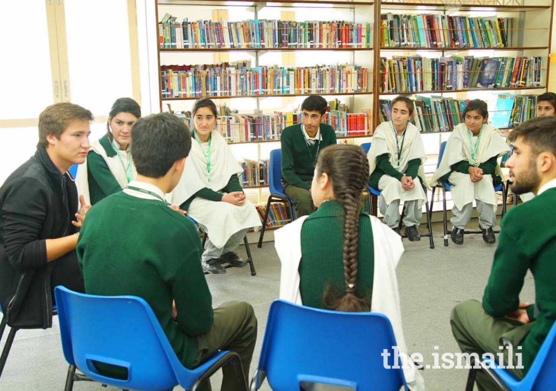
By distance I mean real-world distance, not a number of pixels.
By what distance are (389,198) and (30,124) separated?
331 cm

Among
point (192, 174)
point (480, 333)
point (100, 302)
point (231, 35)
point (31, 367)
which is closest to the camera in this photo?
point (100, 302)

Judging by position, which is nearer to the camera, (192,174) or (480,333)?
(480,333)

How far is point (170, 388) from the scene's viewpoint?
174 centimetres

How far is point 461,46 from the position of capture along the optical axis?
557cm

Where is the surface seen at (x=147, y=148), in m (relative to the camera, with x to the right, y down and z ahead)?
(-0.42, -0.15, 1.76)

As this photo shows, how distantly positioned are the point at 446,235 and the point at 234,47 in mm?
2518

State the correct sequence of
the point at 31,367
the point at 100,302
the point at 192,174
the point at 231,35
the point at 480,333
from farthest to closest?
1. the point at 231,35
2. the point at 192,174
3. the point at 31,367
4. the point at 480,333
5. the point at 100,302

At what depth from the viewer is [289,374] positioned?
5.35 ft

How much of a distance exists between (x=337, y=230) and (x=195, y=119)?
2579 mm

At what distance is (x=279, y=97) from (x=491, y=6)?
245cm

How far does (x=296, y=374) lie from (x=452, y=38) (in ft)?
15.7

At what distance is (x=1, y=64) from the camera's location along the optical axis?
4930 millimetres

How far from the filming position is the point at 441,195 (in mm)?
6008

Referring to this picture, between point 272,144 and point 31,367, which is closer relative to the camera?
point 31,367

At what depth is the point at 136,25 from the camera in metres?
5.08

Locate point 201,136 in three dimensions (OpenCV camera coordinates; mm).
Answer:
(-589, -456, 4164)

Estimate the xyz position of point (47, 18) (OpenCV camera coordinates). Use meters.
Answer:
(-2.05, -1.57, 4.80)

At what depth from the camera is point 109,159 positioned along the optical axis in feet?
10.6

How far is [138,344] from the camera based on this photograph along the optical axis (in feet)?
5.33

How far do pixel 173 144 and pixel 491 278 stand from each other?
114cm

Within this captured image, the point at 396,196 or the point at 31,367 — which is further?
the point at 396,196

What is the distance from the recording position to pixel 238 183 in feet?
13.9
